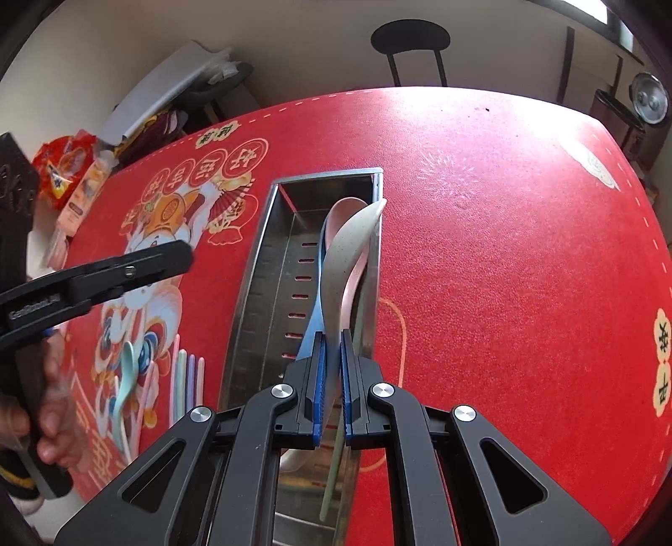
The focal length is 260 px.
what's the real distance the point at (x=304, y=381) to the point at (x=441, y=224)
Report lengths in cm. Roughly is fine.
~17cm

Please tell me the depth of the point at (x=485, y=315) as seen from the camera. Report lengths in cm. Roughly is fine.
~16cm

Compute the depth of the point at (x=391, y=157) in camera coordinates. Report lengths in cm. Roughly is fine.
~24cm

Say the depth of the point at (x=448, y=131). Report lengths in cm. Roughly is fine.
~24cm

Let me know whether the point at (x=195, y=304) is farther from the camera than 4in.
Yes

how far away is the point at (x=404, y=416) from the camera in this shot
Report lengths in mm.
~65mm

